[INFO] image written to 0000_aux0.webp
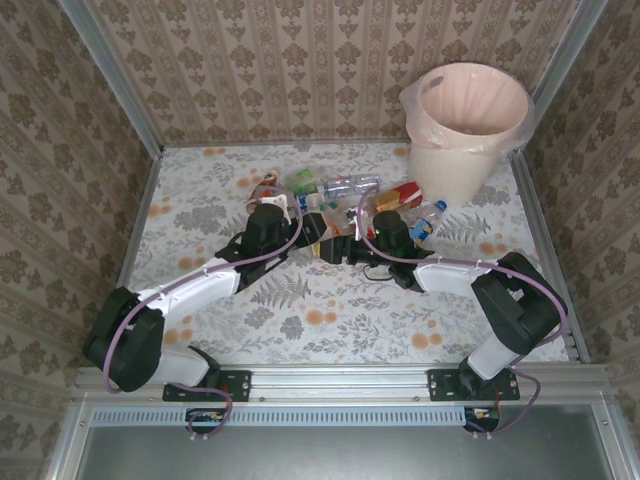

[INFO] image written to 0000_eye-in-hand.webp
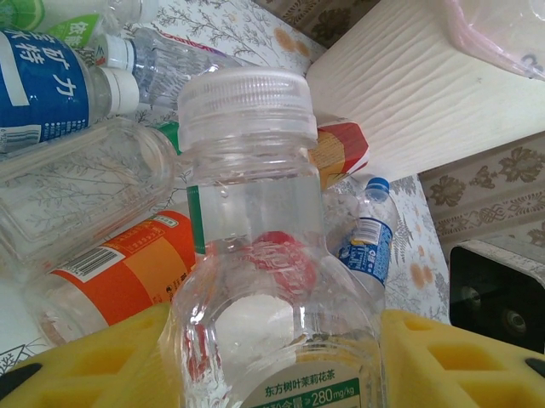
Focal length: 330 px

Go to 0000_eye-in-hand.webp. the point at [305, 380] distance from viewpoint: 7.4 cm
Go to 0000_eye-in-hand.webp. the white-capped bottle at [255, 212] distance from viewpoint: 8.4 cm
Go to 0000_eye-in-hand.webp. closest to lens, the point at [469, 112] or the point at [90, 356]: the point at [90, 356]
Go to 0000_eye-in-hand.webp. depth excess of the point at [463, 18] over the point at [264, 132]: 20.8 cm
